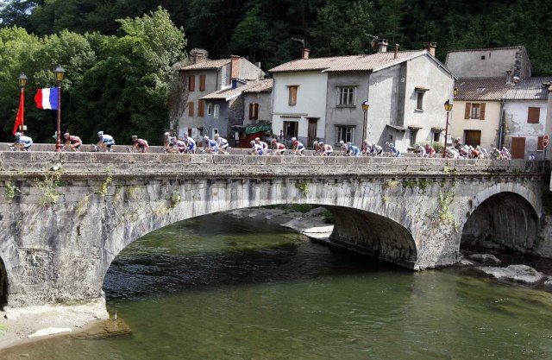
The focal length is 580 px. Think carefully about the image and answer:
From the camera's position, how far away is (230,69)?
5556cm

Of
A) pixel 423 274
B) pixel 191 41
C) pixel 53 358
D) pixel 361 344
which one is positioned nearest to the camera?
pixel 53 358

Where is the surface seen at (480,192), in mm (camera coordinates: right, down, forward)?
(11225, 709, 31656)

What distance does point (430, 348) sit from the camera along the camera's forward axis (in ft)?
65.6

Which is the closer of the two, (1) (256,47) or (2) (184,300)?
(2) (184,300)

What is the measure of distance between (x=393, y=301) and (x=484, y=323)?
147 inches

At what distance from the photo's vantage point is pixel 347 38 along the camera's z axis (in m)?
56.1

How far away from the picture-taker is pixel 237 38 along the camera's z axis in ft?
214

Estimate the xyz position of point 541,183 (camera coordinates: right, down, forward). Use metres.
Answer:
(15.97, 0.21, 34.78)

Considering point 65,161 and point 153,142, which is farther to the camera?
point 153,142

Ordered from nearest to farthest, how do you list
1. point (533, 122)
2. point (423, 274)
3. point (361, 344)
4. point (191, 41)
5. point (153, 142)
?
point (361, 344) < point (423, 274) < point (533, 122) < point (153, 142) < point (191, 41)

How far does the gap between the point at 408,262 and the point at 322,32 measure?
1353 inches

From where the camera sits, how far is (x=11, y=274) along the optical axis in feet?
58.4

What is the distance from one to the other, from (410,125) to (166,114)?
26750 millimetres

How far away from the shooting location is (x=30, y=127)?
227 ft

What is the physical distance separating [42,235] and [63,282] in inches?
67.4

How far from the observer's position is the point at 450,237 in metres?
30.7

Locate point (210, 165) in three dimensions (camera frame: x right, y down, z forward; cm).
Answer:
(-248, -55, 2170)

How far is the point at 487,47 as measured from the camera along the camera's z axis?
5341 cm

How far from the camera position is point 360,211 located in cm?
2944

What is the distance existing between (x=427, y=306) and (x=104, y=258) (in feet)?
43.6

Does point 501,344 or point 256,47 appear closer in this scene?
point 501,344

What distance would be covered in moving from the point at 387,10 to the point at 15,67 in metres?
41.7
